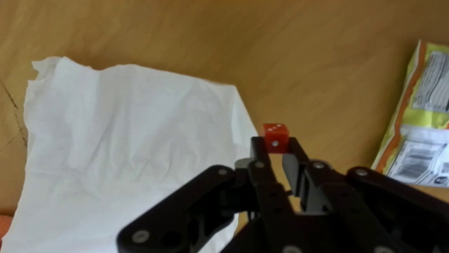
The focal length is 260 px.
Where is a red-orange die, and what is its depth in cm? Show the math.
Location: (275, 138)
Edge pixels: (276, 123), (276, 153)
Apparent size = 153 - 123 = 30 px
Real size ≈ 2.0 cm
Depth = focal length * real size / apparent size = 260 * 2.0 / 30 = 17.3 cm
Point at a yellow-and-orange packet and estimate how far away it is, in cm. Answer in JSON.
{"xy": [421, 116], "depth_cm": 21.0}
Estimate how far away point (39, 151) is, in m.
0.214
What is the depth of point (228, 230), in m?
0.241
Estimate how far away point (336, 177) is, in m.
0.120
